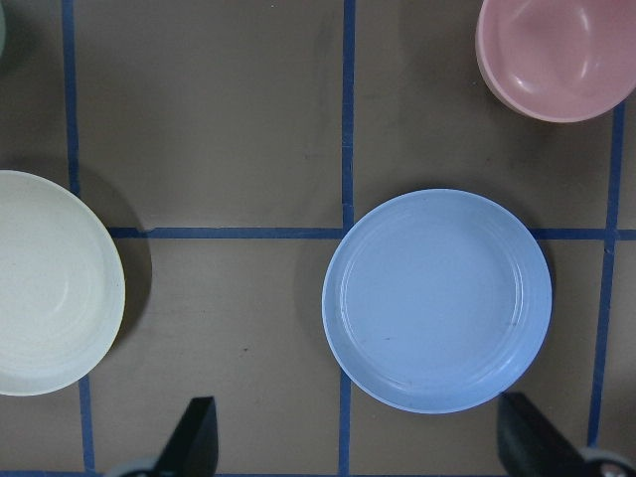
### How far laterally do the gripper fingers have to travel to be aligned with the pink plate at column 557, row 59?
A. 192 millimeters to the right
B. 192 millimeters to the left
A. 192 millimeters to the right

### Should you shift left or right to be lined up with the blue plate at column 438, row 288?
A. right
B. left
A. right

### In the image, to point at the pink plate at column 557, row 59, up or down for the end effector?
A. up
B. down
A. up

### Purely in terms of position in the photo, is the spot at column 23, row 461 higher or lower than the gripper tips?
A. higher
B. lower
B. lower

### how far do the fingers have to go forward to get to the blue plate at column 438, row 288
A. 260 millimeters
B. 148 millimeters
A. 260 millimeters

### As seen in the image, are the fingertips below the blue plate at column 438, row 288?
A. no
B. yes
B. yes

